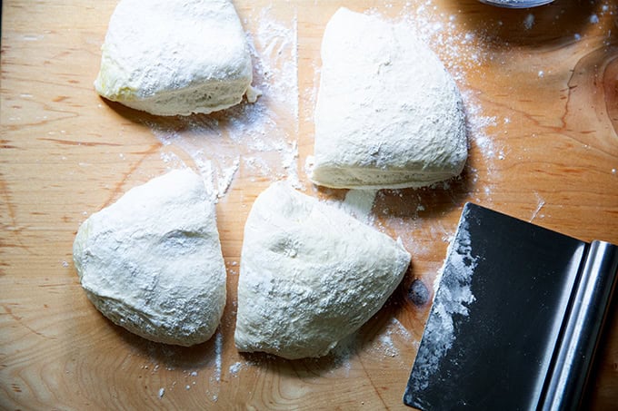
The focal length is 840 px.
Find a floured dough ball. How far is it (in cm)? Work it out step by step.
Location: (384, 108)
Edge pixels: (343, 8), (413, 186)
Span in the image = √((413 - 343)² + (186 - 8)²) = 191 px
Physical span ≈ 13.3 cm
Distance from the camera = focal length · physical span / span in the image = 840 · 13.3 / 191 = 58.5 cm
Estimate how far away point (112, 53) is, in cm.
57.7
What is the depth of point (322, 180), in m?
0.595
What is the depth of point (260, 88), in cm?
60.6
